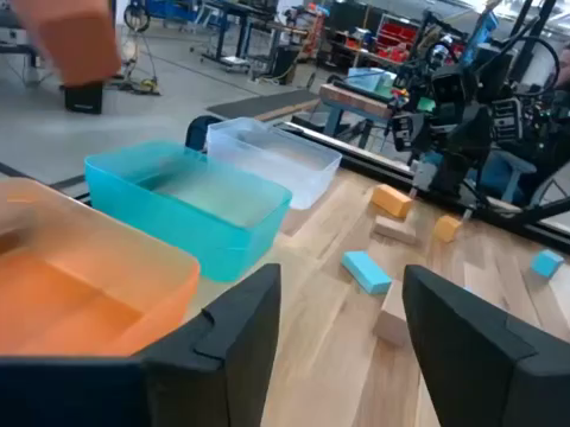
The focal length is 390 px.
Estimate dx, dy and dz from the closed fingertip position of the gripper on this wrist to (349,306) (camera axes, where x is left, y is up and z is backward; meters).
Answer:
(-0.047, -0.074, -0.276)

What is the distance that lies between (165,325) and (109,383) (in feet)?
0.783

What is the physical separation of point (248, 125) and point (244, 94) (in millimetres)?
4168

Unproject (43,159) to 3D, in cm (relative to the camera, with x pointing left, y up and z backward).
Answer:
(147.3, 33.0, -245.9)

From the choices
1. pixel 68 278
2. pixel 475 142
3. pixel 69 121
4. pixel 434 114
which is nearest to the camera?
pixel 68 278

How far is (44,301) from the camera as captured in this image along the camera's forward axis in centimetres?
30.4

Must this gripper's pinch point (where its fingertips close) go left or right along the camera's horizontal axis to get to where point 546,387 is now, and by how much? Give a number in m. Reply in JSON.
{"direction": "right", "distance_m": 0.017}

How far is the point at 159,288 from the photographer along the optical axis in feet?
1.006

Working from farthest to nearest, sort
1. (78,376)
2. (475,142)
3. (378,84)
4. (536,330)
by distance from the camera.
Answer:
(378,84)
(475,142)
(536,330)
(78,376)

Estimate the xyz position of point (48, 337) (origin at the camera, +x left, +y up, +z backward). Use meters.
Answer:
(0.164, -0.086, -0.277)

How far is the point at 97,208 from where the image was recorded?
391 mm

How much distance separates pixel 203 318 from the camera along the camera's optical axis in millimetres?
73

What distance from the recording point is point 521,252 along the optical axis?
61.3 centimetres

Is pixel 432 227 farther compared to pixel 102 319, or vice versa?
pixel 432 227

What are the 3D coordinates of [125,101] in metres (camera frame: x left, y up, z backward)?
(1.525, 1.078, -3.815)

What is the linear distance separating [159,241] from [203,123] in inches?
16.44

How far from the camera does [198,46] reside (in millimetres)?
5307

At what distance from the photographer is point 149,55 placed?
196.88 inches

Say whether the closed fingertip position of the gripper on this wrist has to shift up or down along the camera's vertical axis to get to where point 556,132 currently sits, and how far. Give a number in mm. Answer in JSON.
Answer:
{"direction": "up", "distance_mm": 129}

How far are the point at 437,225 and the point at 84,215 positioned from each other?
48.4 centimetres

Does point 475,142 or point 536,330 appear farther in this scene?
point 475,142

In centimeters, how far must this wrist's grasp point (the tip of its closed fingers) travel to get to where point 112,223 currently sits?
24.5

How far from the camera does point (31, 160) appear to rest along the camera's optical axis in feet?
7.910

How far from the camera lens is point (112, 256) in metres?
0.315

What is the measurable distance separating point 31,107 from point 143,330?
3577mm

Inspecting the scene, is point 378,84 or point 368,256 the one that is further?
point 378,84

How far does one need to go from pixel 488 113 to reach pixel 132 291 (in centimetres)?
50.6
